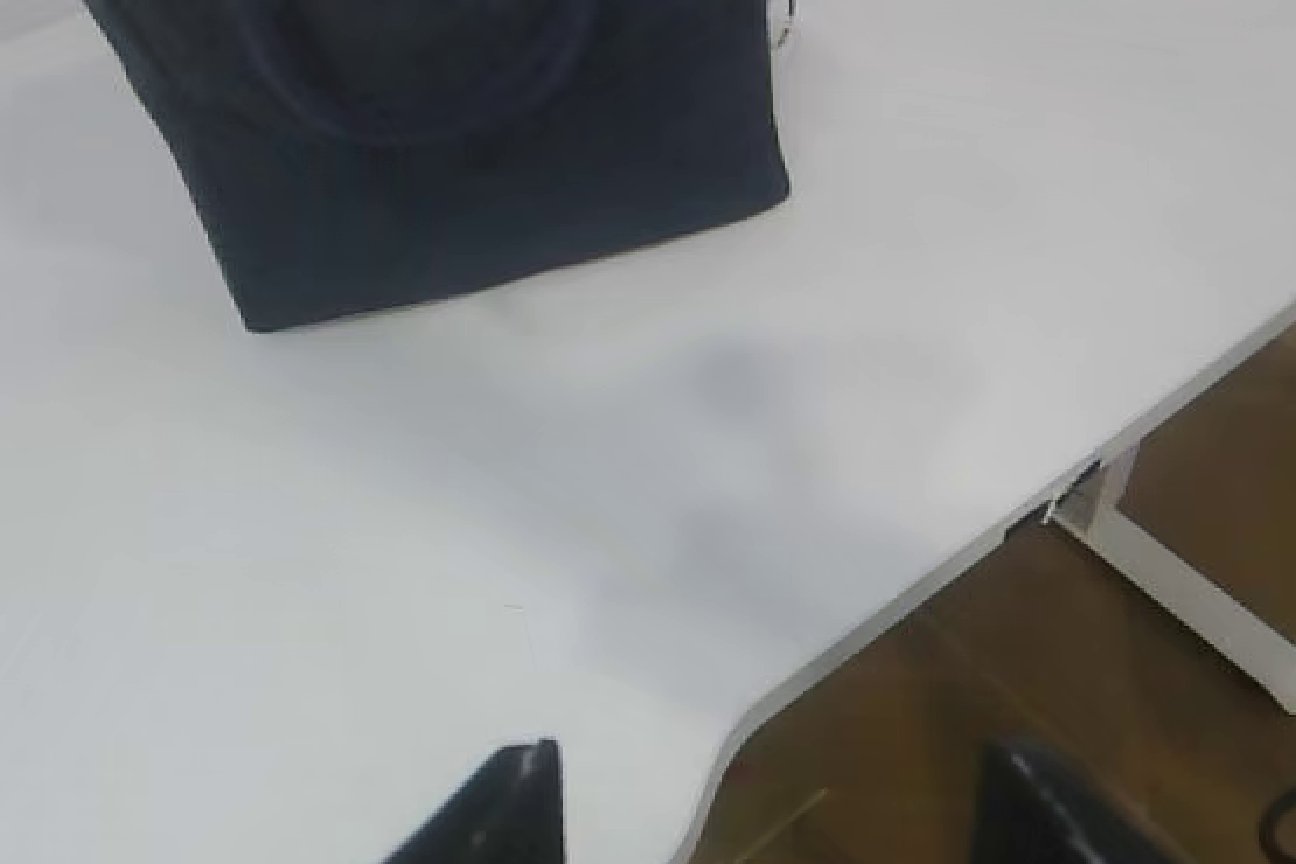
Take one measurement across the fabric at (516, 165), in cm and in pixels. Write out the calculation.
Physical size ~ 21.9 cm
Endpoints: (178, 165), (781, 165)
Apparent size = 781 - 178 = 603 px
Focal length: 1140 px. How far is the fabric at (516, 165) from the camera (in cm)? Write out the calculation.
Depth = focal length * physical size / apparent size = 1140 * 21.9 / 603 = 41.4 cm
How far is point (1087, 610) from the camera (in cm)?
105.3
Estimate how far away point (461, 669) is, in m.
0.35
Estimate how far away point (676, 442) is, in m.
0.40
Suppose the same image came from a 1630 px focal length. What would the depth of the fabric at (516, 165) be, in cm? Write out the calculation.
Depth = focal length * physical size / apparent size = 1630 * 21.9 / 603 = 59.2 cm
